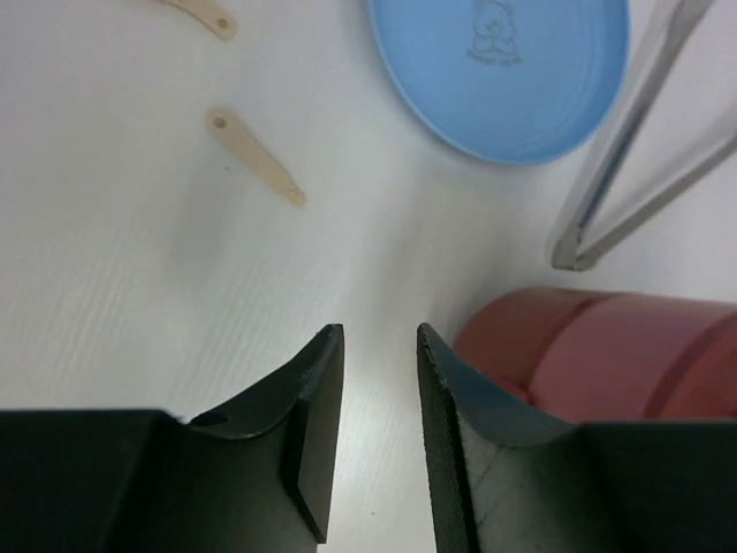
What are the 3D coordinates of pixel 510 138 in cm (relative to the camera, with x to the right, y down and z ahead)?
(9.6, -9.8, 31.6)

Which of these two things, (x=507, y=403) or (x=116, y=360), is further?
(x=116, y=360)

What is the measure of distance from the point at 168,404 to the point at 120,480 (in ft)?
0.835

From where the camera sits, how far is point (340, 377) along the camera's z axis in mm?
141

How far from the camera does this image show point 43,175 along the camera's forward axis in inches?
9.20

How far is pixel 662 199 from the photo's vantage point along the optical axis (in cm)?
37.3

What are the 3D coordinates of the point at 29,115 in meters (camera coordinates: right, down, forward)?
(-0.179, -0.084, 0.231)

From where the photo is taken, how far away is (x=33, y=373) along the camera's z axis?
0.236 m

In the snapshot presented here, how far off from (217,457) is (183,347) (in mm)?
235

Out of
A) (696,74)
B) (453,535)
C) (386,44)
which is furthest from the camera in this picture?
(696,74)

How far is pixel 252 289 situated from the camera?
271 mm

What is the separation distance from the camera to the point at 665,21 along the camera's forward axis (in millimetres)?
366

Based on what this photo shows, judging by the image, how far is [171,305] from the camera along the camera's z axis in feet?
0.841

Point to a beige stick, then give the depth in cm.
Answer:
(253, 157), 26.6 cm

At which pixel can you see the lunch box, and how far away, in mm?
[610, 346], 193 mm

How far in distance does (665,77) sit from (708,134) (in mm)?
69

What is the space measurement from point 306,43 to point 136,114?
0.109 meters

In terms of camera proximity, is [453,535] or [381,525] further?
[381,525]

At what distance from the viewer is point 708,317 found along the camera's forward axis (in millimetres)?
177
